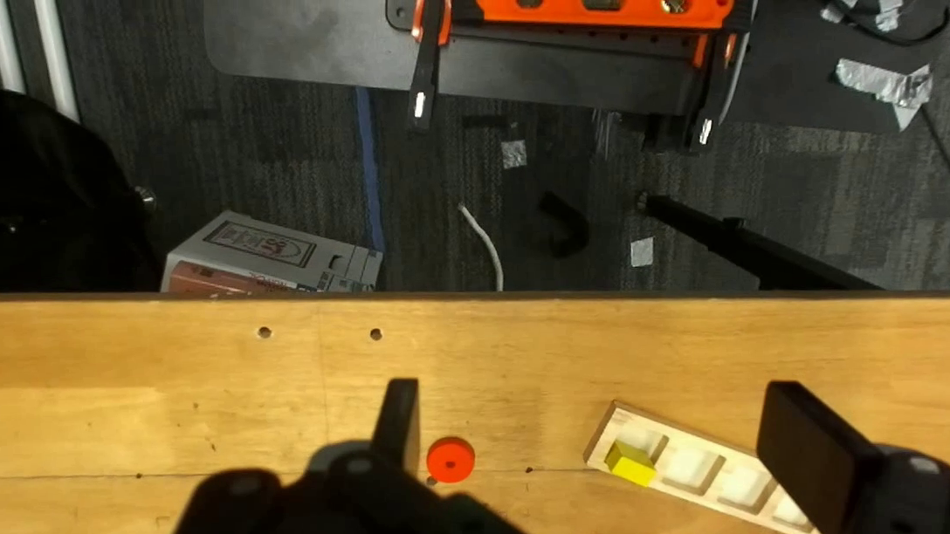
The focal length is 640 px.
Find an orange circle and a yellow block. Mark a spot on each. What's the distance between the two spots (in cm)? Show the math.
Orange circle: pixel (449, 452), depth ≈ 49.3 cm
Yellow block: pixel (628, 459), depth ≈ 47.6 cm
Gap across the image ≈ 13.4 cm
Depth gap = 49.3 − 47.6 = 1.7 cm
Total distance = √(gap across the image² + depth gap²) = √(13.4² + 1.7²) = 13.5 cm
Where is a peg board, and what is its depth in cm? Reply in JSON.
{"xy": [712, 474], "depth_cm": 50.7}
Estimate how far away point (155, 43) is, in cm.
121.8
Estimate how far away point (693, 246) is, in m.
1.388
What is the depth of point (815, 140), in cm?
132.9
